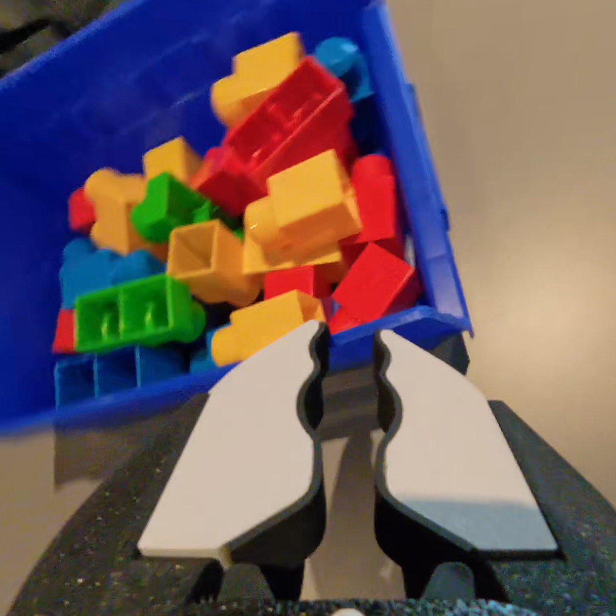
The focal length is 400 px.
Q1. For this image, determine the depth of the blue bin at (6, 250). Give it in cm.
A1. Maybe 31 cm.

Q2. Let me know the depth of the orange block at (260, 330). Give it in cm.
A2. The depth is 21 cm.

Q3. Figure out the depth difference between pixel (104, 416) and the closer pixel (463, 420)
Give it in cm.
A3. Roughly 17 cm.

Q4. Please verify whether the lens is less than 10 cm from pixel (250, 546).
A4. yes

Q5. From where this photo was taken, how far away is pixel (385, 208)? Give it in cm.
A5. I'd estimate 21 cm.

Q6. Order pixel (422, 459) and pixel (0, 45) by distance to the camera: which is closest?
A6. The nearer one is pixel (422, 459).

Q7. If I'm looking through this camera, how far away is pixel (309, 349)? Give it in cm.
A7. Depth: 11 cm.

